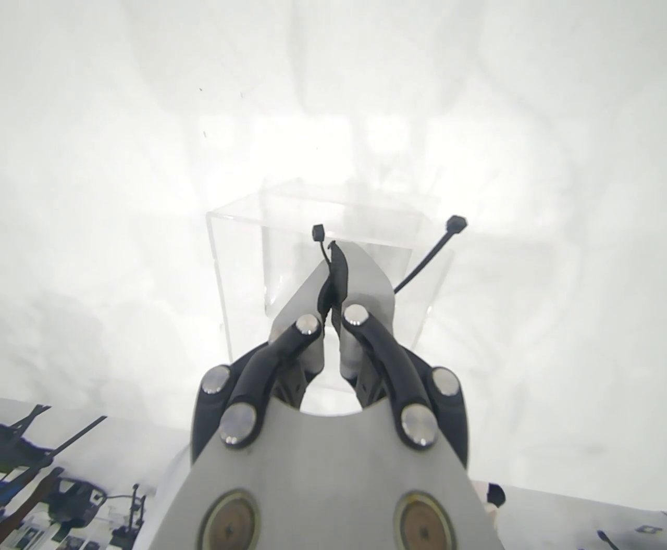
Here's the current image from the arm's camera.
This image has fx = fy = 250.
Question: Q: distance between the surface at [295, 30] and the surface at [288, 139]? I need it in inches.
Answer: Approximately 1.5 inches

Question: nearer the camera? the surface at [339, 166] or the surface at [114, 509]
Answer: The surface at [339, 166]

Question: Estimate how far from the lens the surface at [295, 30] is. I need it in inches.
Answer: Approximately 3.5 inches

Question: Range to the surface at [266, 110]? I need it in inches.
Answer: Approximately 4.1 inches

Question: Is the surface at [427, 108] at less than 2 inches from the camera? Return a boolean.
Answer: False

